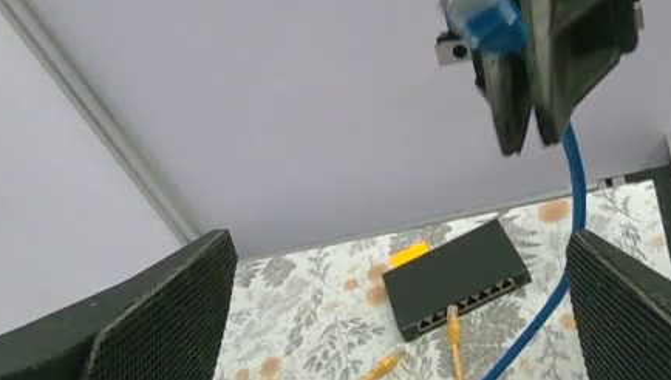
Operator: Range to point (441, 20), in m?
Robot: I'd say 0.787 m.
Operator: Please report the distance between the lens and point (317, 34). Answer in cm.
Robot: About 83.8 cm.
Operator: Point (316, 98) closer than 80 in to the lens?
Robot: Yes.
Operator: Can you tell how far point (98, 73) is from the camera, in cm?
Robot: About 95.0 cm.
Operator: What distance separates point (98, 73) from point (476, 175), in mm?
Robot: Approximately 544 mm.
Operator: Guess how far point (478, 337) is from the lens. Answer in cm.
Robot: About 71.3 cm.
